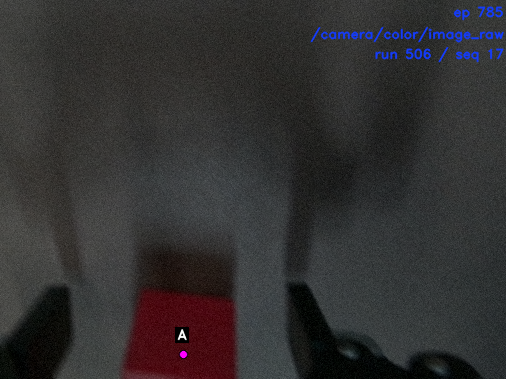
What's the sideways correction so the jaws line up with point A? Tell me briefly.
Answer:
Best guess: 0.3 centimetres to the right.
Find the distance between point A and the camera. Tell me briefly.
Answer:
It's 13.7 centimetres away.
